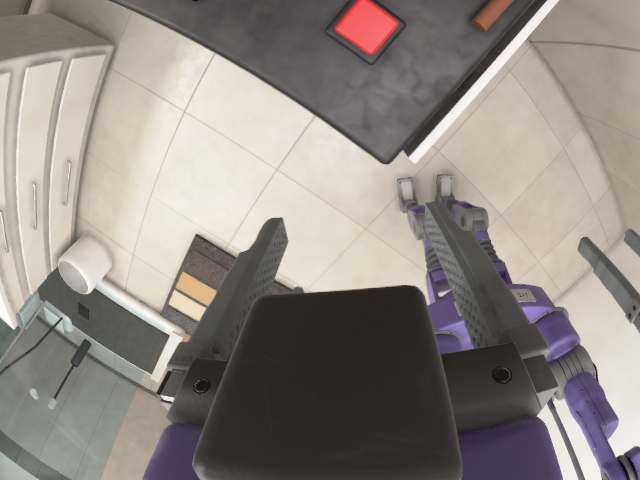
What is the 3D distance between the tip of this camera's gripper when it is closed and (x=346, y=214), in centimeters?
133.7

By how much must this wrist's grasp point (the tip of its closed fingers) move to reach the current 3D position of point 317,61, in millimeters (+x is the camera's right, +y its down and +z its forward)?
(-23, -206, 144)

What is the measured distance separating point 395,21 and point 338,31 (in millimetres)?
65

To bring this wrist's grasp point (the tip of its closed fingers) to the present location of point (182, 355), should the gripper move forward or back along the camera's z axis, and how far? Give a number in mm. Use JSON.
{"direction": "back", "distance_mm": 88}

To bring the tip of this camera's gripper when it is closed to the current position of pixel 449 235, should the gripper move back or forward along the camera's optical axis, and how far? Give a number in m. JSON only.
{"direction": "back", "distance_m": 0.046}

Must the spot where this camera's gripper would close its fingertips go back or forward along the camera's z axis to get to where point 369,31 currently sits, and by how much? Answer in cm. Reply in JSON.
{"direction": "forward", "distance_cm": 9.7}

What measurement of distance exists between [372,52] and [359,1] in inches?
2.48

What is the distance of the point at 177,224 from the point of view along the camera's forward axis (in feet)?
5.224

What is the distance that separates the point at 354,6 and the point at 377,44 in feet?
0.169

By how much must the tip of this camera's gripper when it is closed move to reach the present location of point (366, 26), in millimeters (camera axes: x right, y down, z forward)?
(31, -224, 94)

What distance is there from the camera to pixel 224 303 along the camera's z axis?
104 mm

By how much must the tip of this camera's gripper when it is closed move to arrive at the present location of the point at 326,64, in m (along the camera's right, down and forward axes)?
(-0.012, -0.202, 0.145)

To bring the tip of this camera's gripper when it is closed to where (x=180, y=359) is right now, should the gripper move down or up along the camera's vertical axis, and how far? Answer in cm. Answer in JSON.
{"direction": "down", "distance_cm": 4.6}

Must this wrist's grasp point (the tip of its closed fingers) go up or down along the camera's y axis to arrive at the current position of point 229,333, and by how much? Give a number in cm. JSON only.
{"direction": "down", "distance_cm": 4.1}

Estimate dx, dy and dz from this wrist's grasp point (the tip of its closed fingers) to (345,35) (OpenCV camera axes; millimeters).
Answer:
(8, -216, 103)

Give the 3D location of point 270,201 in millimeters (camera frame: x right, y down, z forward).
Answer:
(-253, -196, 1479)

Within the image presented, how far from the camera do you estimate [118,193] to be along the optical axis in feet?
4.900

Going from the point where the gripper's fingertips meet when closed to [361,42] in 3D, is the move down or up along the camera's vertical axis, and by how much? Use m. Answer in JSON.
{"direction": "up", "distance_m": 0.208}

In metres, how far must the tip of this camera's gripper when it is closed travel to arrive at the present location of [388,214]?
1.357

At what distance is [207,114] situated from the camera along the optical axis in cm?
123.6
